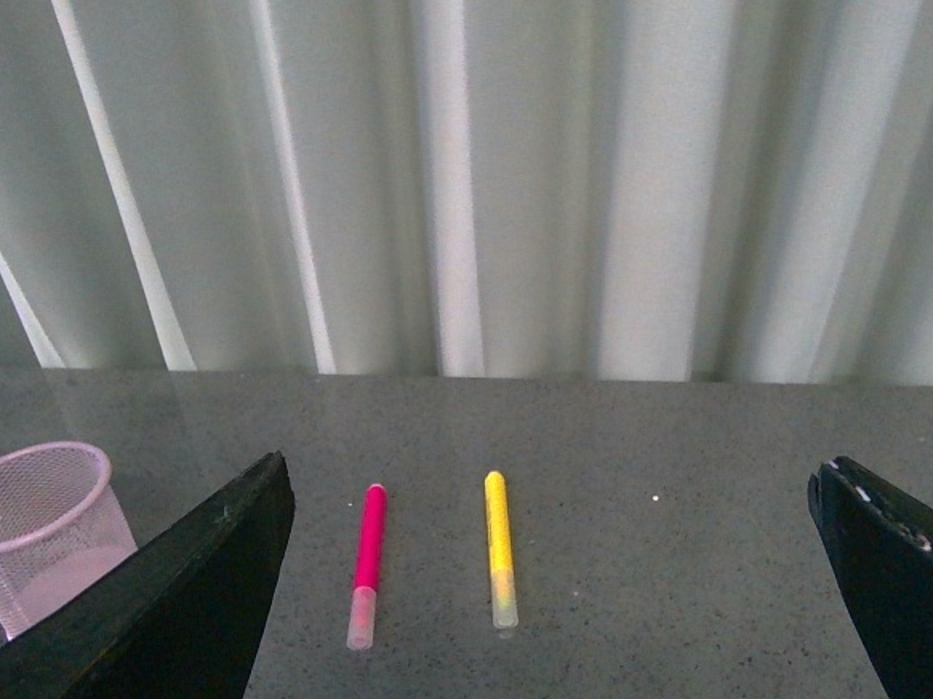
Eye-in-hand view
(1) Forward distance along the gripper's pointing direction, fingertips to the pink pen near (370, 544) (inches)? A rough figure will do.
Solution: 9 in forward.
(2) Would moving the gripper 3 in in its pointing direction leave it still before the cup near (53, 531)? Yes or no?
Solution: Yes.
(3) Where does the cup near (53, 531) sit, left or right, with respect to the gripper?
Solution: The answer is left.
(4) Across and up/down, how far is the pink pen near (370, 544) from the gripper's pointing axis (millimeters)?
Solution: It's 93 mm to the left and 283 mm down.
